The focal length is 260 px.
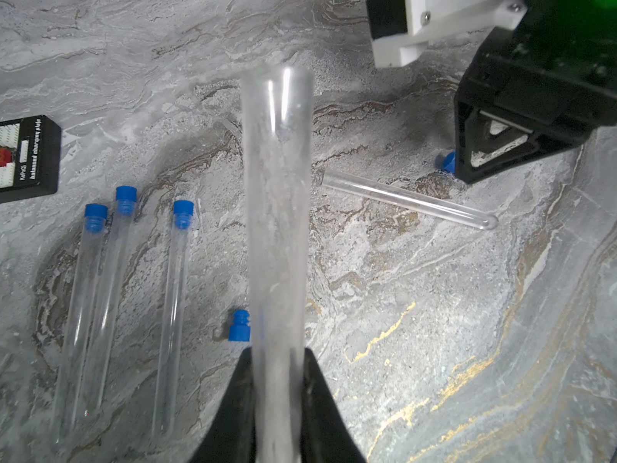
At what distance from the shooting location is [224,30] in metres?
0.276

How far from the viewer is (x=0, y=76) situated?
0.234 metres

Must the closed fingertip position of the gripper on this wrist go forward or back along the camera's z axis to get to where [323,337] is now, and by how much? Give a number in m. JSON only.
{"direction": "forward", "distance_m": 0.107}

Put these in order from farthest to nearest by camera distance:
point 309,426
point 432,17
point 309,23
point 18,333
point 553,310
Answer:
point 309,23 → point 553,310 → point 18,333 → point 432,17 → point 309,426

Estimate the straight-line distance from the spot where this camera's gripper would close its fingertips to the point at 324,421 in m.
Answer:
0.034

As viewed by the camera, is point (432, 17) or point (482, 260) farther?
point (482, 260)

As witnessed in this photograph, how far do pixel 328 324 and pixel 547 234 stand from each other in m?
0.202

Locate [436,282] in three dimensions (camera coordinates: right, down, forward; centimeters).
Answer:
(10.2, 3.8, 22.4)

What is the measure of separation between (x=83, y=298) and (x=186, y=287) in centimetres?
7.8

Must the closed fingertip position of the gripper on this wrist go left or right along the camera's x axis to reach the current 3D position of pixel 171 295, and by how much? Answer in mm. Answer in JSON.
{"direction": "left", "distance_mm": 96}

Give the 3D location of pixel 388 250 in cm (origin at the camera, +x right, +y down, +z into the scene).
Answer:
(6.5, 1.4, 22.7)

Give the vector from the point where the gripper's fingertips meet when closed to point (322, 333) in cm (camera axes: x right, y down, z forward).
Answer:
(1.9, 2.7, 10.8)

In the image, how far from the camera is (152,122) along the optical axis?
0.237 metres

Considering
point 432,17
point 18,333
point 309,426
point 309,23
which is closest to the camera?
point 309,426

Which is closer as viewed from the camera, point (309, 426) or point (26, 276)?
point (309, 426)

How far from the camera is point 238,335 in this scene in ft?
0.620

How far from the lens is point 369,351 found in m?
0.206

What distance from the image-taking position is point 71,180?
0.214 m

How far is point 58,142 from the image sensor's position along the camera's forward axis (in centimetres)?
21.8

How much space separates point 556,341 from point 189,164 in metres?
0.329

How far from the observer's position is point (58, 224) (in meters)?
0.203

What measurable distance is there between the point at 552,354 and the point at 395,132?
0.671 feet

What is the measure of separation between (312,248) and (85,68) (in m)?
0.300

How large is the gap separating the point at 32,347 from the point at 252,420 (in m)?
0.226

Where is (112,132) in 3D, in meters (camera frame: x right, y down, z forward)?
(-0.192, -0.090, 0.230)

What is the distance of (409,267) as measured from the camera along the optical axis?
0.225 meters

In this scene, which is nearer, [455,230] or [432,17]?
[432,17]
